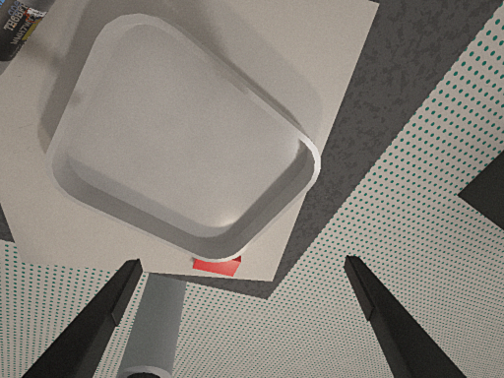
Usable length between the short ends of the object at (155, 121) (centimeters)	18.4 centimetres
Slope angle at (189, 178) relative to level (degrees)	0 deg
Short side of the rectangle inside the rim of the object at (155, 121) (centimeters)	15.9 centimetres
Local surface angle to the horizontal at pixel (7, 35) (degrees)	60 deg
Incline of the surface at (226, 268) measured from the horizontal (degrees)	0 deg
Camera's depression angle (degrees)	57 deg
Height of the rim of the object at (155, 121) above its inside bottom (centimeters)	2.5 centimetres
